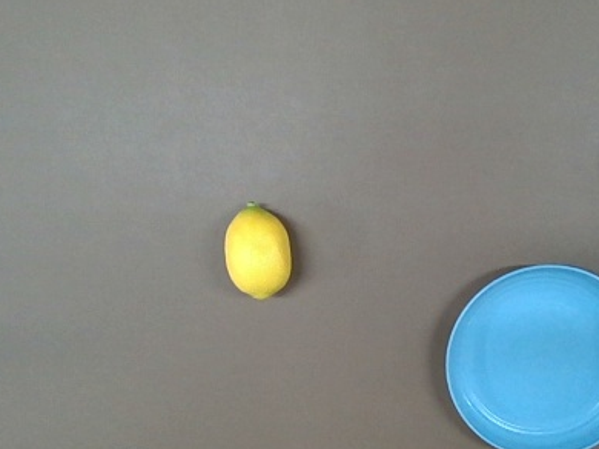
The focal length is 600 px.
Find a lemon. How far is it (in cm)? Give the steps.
Location: (257, 239)
Edge pixels: (252, 202), (262, 298)
Span in pixels = √((262 − 252)² + (298 − 202)²) = 97 px
Real span ≈ 9.3 cm
Distance = focal length × real span ÷ span in pixels = 600 × 9.3 ÷ 97 = 57.5 cm
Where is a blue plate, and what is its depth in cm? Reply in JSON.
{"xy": [547, 351], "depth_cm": 60.2}
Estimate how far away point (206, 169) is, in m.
0.601
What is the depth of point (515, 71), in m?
0.575
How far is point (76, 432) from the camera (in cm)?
64.3
